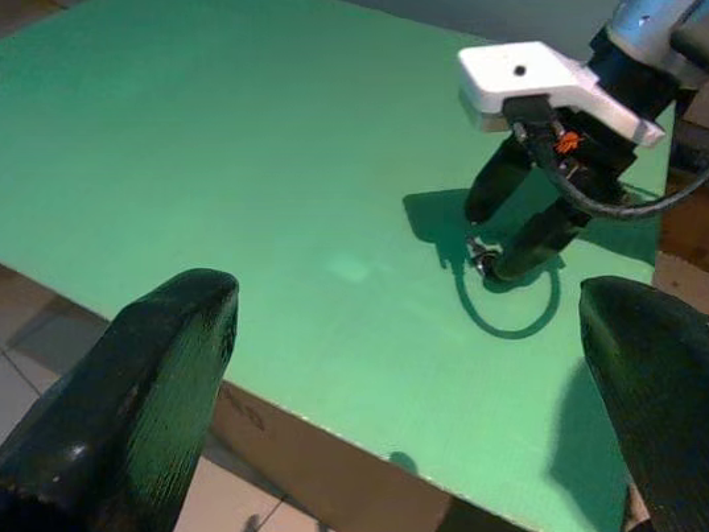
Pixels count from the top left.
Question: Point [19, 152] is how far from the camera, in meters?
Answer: around 0.385 m

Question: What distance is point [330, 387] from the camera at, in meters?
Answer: around 0.281 m

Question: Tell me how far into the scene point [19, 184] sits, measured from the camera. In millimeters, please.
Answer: around 364 mm

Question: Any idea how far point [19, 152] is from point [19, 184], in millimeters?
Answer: around 36 mm

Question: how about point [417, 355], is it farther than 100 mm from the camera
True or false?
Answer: true

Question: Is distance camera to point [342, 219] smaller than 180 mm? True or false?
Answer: false

